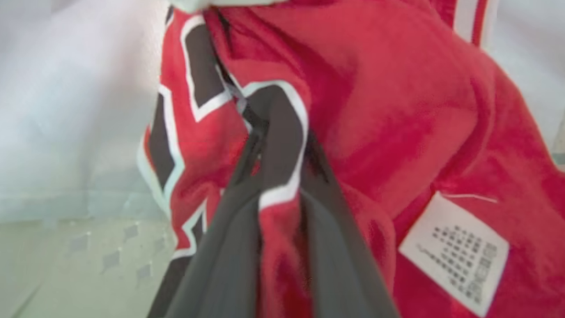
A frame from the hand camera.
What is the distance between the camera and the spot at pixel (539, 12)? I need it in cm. 13.7
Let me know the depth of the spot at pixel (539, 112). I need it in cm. 14.5
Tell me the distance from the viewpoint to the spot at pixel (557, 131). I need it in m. 0.143
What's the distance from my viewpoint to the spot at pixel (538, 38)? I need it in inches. 5.5
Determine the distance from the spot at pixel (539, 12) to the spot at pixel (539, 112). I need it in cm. 4.3
